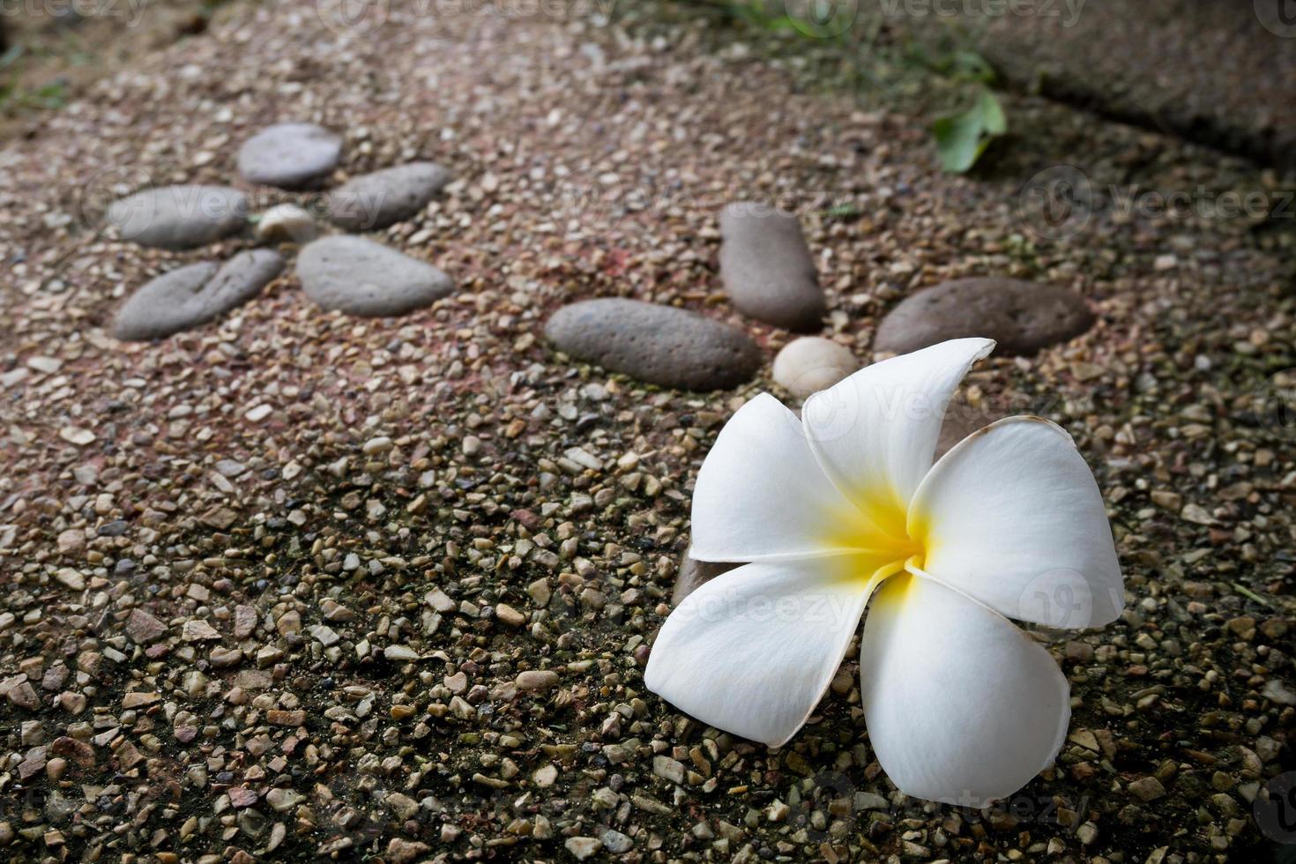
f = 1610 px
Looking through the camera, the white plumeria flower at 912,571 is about 26.8cm away.
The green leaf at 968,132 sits 42.7cm from the camera.
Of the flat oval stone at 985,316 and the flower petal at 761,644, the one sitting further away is the flat oval stone.
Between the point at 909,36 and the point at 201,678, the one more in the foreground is the point at 201,678.
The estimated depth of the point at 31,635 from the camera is 30.8cm.
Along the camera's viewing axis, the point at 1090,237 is 40.6cm out.
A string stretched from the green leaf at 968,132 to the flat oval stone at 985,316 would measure 8.2cm.
